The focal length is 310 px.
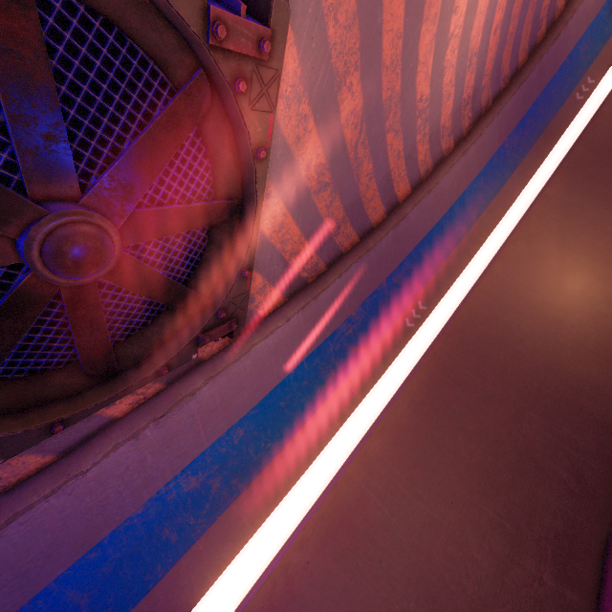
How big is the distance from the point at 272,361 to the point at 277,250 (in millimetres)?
3020

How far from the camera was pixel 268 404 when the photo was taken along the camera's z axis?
8.54 metres

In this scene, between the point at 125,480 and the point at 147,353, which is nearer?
the point at 147,353

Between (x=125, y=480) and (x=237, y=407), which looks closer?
(x=125, y=480)

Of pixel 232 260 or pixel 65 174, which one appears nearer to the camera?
pixel 65 174

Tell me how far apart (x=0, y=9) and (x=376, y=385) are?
36.8 feet

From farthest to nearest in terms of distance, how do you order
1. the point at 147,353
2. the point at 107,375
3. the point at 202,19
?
the point at 147,353 → the point at 107,375 → the point at 202,19

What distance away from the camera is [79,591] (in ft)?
18.4

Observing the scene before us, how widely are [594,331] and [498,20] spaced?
476 inches

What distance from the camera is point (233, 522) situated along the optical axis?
7.32m

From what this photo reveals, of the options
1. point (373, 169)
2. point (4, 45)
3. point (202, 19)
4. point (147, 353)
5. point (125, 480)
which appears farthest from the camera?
point (373, 169)

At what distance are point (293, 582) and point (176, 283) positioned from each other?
7.32m

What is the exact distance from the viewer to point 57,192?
319 cm

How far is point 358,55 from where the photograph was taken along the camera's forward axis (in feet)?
21.4

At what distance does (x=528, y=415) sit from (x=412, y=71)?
1124 centimetres

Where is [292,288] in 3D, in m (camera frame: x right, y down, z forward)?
(-0.41, -0.52, 8.95)

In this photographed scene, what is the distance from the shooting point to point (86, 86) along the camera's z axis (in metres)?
3.11

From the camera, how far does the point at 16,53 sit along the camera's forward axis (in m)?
2.49

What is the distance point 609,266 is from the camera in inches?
516

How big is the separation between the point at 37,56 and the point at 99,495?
661cm

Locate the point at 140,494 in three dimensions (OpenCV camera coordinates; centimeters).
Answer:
(-340, 387, 627)

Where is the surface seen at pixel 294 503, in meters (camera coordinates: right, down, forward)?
(-0.33, 5.46, 8.46)

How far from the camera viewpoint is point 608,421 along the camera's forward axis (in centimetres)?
1006
